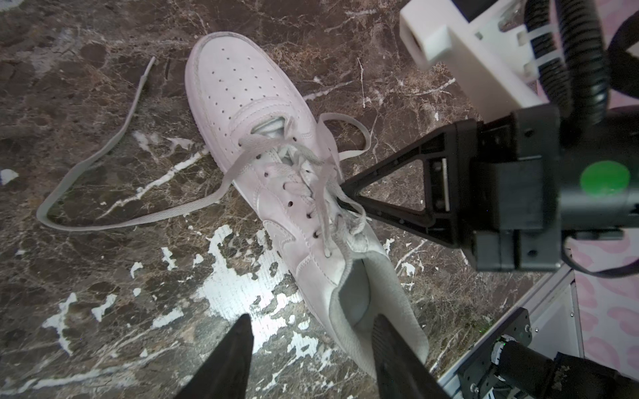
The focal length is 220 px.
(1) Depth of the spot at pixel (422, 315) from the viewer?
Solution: 32.9 cm
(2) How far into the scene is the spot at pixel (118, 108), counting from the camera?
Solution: 18.3 cm
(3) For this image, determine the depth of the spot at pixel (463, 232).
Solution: 11.9 cm
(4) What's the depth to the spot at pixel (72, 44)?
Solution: 17.0 cm
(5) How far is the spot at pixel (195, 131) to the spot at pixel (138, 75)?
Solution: 5.8 cm
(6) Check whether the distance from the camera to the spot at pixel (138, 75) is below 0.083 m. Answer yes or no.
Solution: no
